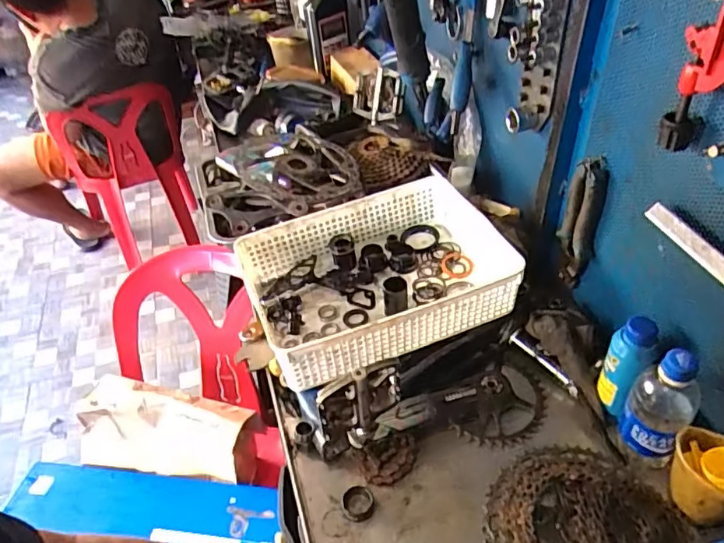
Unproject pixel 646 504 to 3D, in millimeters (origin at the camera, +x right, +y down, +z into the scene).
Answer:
(298, 243, 563)

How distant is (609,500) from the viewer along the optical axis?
22.27 inches

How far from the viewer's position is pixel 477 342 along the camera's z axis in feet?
2.322

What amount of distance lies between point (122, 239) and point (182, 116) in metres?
0.718

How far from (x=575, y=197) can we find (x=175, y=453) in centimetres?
82.7

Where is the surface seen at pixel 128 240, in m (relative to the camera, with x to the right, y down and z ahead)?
(-0.903, -0.121, 2.178)

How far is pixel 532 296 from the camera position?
77.7 centimetres

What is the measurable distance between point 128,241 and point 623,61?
201.1cm

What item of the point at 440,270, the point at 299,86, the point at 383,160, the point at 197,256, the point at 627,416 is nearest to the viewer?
the point at 627,416

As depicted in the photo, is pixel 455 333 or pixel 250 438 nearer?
pixel 455 333

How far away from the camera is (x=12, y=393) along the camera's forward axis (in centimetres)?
181.0

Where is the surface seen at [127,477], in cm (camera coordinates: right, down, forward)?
(-43.7, 38.4, 104.6)

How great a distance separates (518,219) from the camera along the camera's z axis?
0.829 meters

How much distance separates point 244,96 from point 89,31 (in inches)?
22.79

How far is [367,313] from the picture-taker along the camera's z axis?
0.748 meters

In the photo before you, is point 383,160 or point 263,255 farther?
point 383,160

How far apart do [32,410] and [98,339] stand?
28.4 centimetres

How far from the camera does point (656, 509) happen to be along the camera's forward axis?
1.829 ft

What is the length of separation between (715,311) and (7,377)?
202.4cm

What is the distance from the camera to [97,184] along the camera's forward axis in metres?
1.915

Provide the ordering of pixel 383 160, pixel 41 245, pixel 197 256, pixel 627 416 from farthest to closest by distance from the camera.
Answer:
pixel 41 245, pixel 197 256, pixel 383 160, pixel 627 416

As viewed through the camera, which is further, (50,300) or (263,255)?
(50,300)

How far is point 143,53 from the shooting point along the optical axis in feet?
5.353
